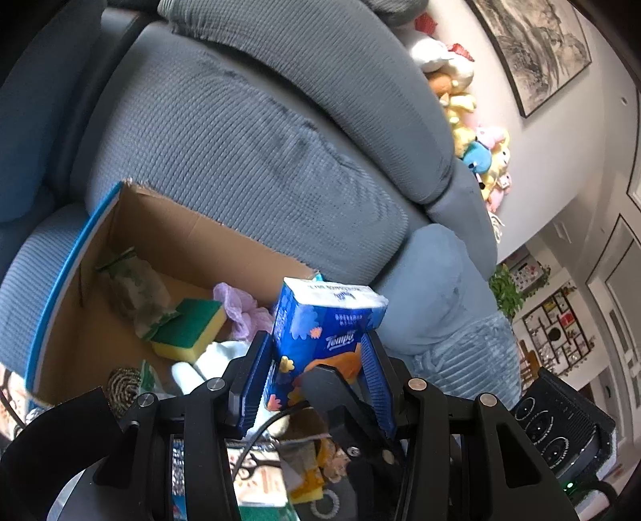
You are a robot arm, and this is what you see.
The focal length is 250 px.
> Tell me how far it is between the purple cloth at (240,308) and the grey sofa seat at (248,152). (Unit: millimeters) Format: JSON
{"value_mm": 191}
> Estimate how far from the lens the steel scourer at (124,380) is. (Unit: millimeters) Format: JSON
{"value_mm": 172}
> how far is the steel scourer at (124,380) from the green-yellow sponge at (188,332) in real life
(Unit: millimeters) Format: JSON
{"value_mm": 93}
